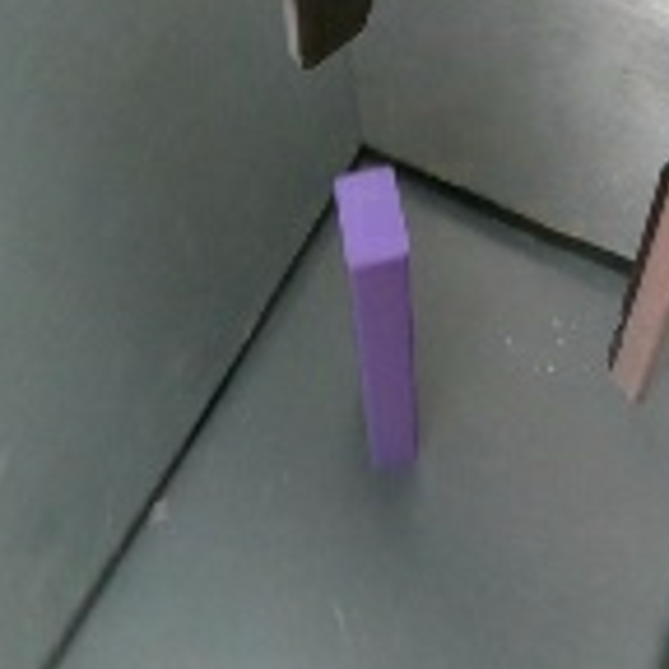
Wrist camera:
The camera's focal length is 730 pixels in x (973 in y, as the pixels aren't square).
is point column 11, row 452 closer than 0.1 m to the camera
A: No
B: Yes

A

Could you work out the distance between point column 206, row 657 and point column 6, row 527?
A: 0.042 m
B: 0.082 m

B

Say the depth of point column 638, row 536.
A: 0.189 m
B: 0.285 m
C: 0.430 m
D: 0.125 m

B

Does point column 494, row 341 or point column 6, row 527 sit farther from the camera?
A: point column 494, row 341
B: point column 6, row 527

A

